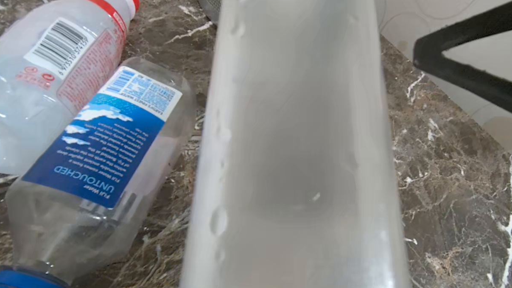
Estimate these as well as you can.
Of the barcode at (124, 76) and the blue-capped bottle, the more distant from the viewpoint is the barcode.
